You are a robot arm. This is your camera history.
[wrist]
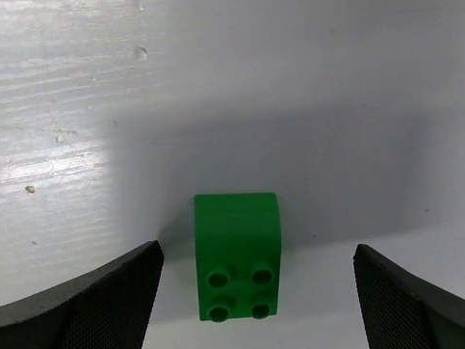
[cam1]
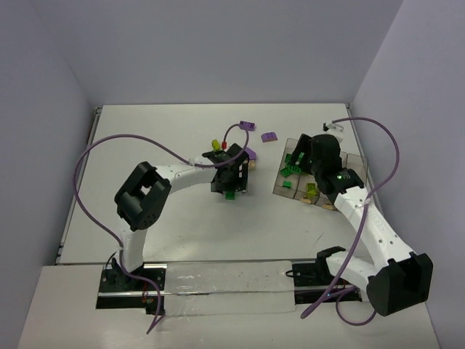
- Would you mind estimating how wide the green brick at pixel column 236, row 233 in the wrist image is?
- 30mm
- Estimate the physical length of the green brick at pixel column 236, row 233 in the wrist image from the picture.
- 49mm
